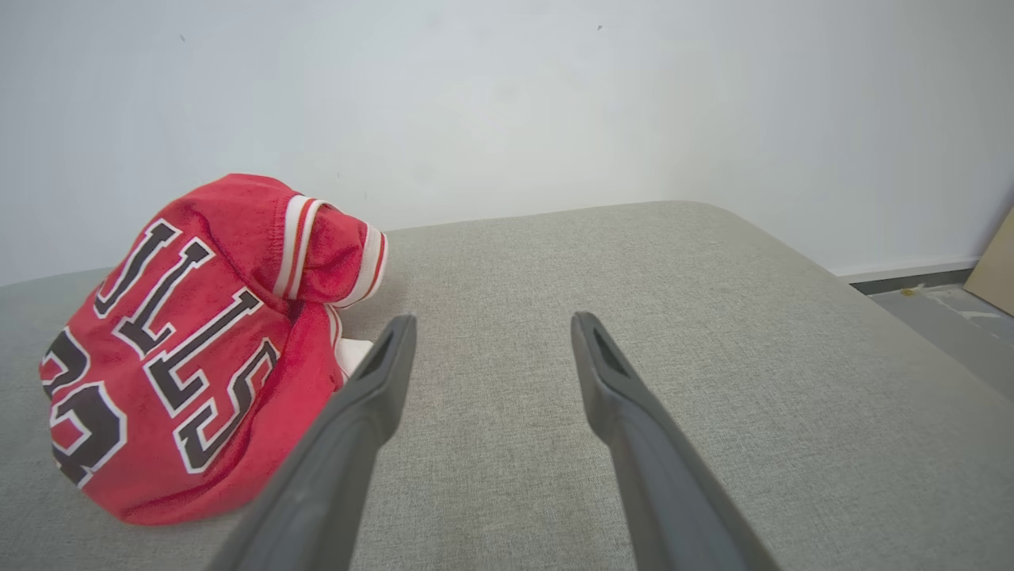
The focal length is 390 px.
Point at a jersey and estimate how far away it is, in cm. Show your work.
Location: (198, 348)
Endpoints: (91, 499), (322, 200)
Size in pixels = sqrt((322 - 91)^2 + (499 - 200)^2) = 378 px
Physical size: about 19.6 cm
Distance from the camera = focal length * physical size / size in pixels = 390 * 19.6 / 378 = 20.2 cm
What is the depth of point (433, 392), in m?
0.25
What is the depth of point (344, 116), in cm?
56.7
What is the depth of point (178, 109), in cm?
53.8
